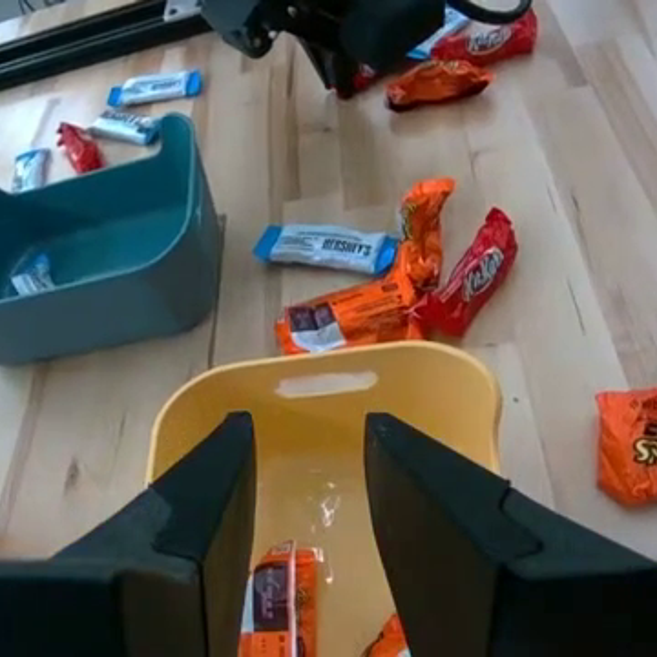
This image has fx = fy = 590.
Operator: The distance from the gripper fingertips to the yellow basket located at (305, 373) is what? In centimetres, please.
Robot: 15.5cm
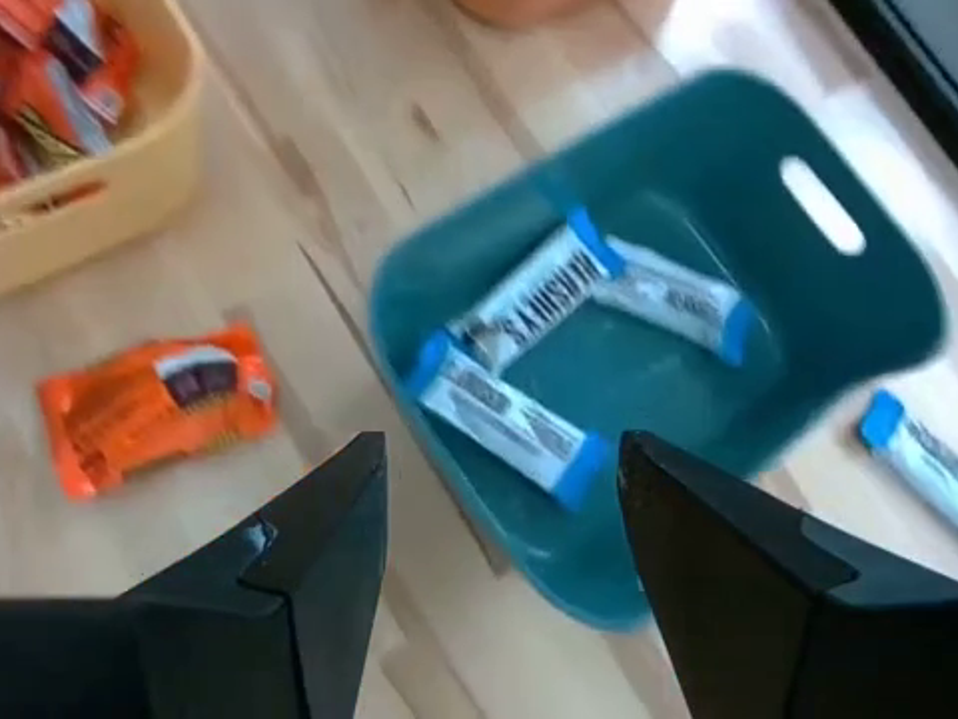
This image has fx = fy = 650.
Operator: The distance from the gripper fingertips to the blue candy located at (521, 310) is what? In centimetres, please.
Robot: 17.7cm
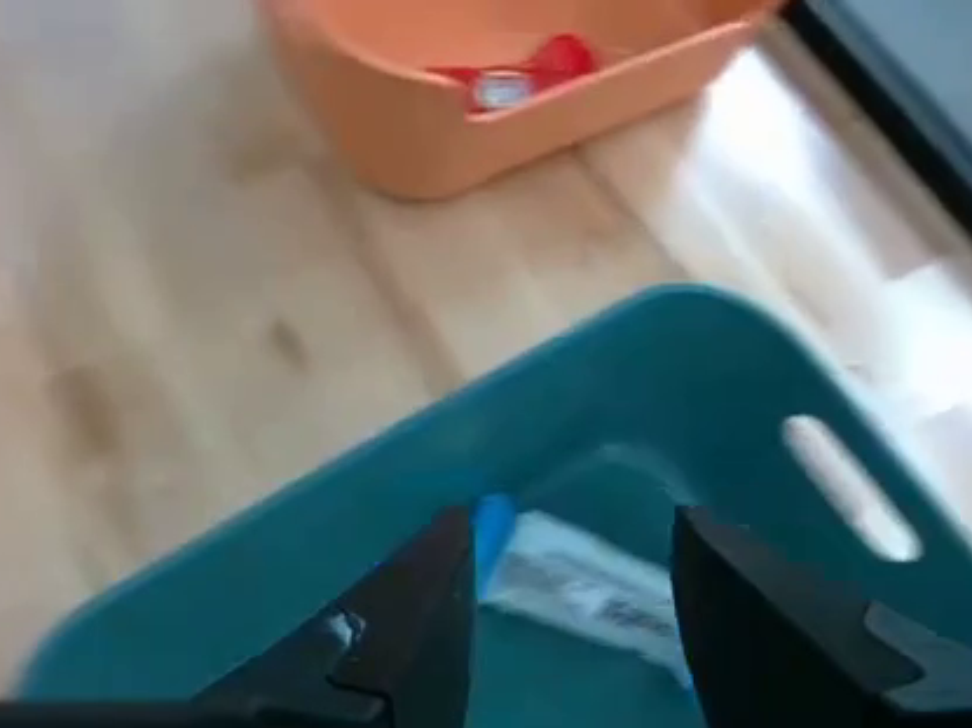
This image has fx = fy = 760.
Operator: The distance from the gripper fingertips to the teal basket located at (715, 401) is what? In centimetres, please.
Robot: 12.6cm
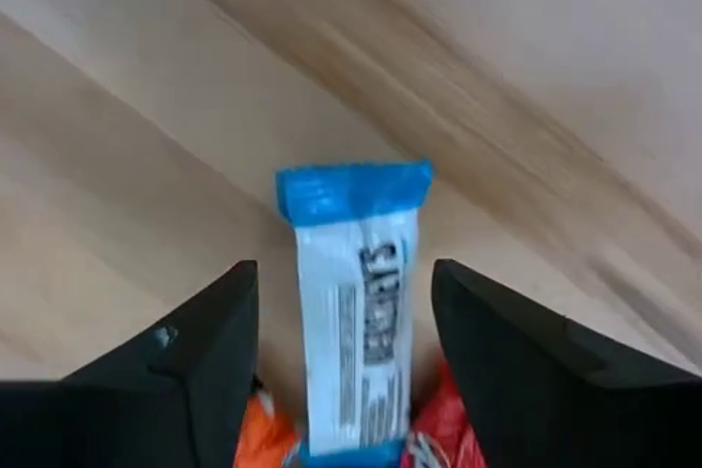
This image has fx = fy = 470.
Operator: The distance from the gripper fingertips to the blue-and-white candy bar located at (356, 315) is what? In centimetres, please.
Robot: 1.1cm
